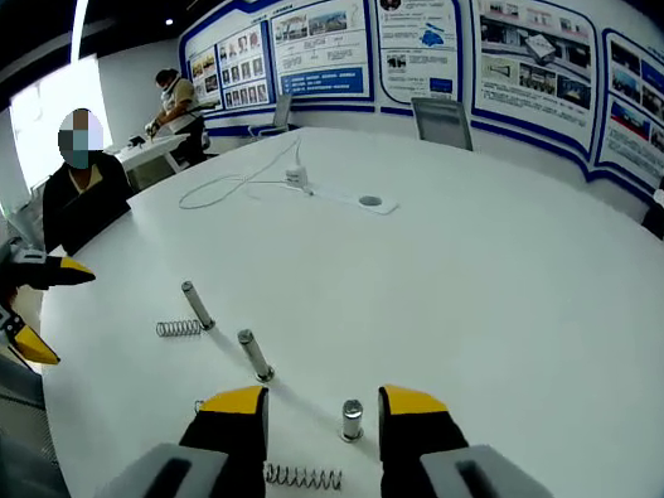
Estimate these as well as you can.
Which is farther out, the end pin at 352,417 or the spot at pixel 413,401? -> the end pin at 352,417
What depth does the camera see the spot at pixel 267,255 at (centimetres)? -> about 35.1 centimetres
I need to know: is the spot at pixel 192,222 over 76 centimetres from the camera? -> no
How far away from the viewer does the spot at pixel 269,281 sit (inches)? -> about 12.1 inches
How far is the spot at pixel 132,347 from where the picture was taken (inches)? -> about 8.7 inches
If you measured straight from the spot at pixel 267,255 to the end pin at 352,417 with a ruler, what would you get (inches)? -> about 10.3 inches
